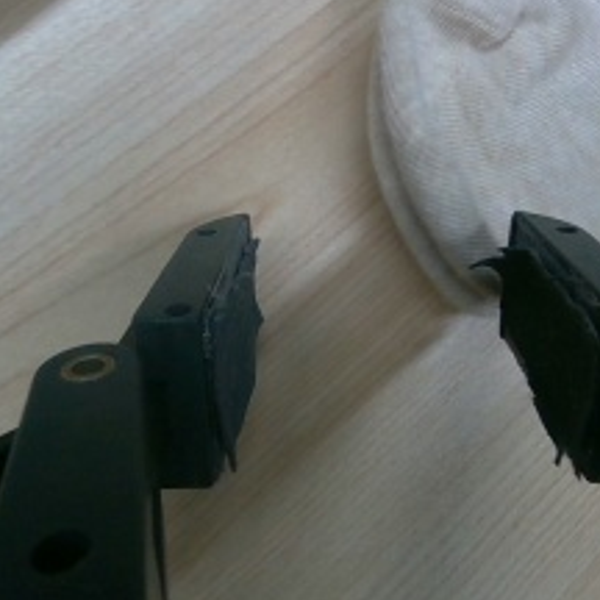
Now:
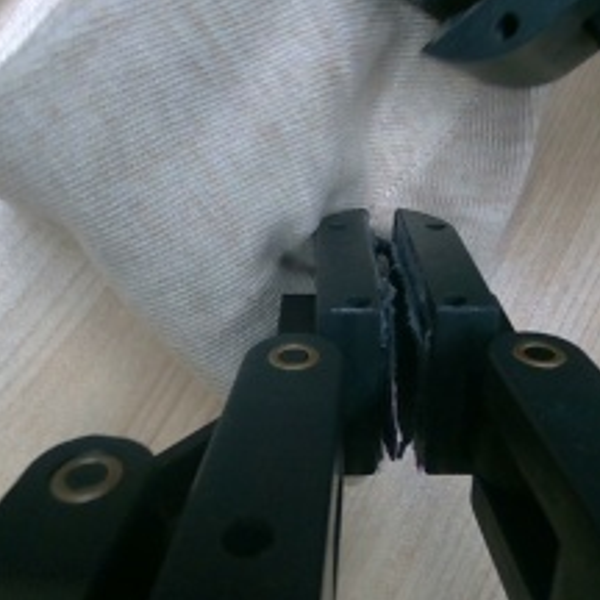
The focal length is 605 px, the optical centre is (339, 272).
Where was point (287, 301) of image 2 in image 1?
on the gripper
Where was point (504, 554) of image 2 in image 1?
on the gripper
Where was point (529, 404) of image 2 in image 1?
on the gripper
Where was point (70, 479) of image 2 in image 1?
on the gripper
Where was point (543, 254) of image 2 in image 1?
out of view
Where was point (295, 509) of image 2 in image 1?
on the gripper
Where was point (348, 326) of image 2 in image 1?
on the gripper
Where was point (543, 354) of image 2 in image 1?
on the gripper
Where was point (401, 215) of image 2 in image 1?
on the gripper
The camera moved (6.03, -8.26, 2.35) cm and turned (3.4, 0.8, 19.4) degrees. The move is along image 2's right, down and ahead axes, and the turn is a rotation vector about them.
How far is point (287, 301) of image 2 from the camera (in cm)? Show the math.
Match in image 1: it moves with the camera, so can't triangulate
Estimated depth: about 8.5 cm
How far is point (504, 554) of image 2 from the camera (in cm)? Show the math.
Match in image 1: it moves with the camera, so can't triangulate
Estimated depth: about 7.0 cm
